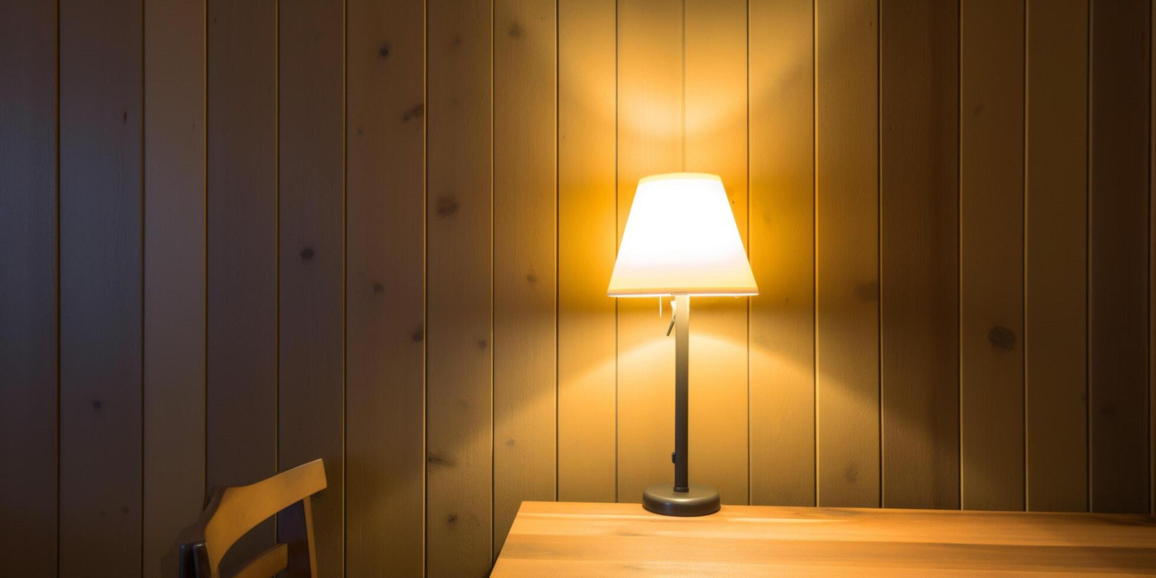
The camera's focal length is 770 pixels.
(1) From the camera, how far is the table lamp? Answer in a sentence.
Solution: From the viewpoint of this photo, the table lamp is 1.059 m away.
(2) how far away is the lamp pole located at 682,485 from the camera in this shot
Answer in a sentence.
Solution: The camera's distance to the lamp pole located at 682,485 comes out to 1.157 m.
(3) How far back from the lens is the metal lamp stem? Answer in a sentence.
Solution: Measured from the camera, the metal lamp stem is 1.149 m away.
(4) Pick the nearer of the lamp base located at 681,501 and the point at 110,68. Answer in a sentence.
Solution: Between the lamp base located at 681,501 and the point at 110,68, the lens is nearest to the lamp base located at 681,501.
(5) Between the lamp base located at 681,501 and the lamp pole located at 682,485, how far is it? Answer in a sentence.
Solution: The lamp pole located at 682,485 and the lamp base located at 681,501 sit about 0.031 m from each other.
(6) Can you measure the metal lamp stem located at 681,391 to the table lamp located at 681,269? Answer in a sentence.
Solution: Taking depth into account, the metal lamp stem located at 681,391 and the table lamp located at 681,269 are 0.201 m apart.
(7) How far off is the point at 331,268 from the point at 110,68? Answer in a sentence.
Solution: From the point at 110,68 to the point at 331,268 it is 0.518 m.
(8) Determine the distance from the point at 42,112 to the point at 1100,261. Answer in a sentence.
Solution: The direct distance between the point at 42,112 and the point at 1100,261 works out to 1.775 m.
